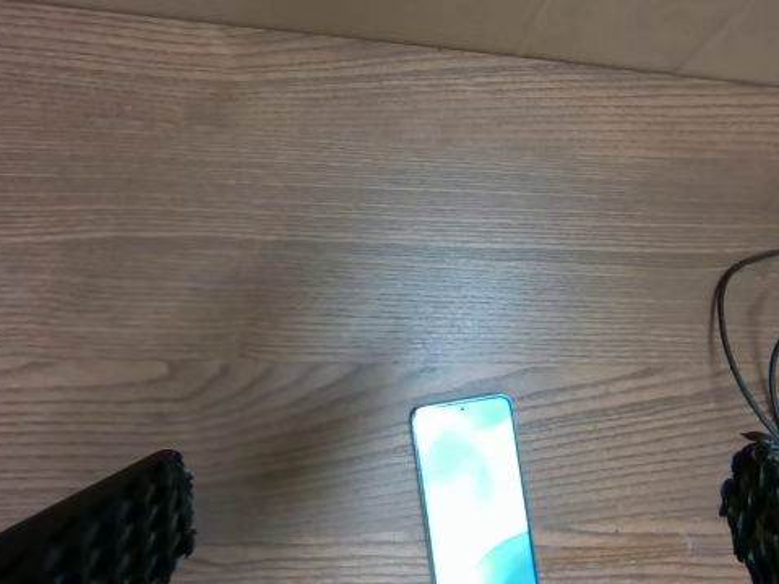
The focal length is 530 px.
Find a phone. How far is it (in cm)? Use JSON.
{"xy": [466, 440], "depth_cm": 38.5}
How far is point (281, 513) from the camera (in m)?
0.37
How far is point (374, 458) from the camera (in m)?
0.38
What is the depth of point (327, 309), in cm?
38.8
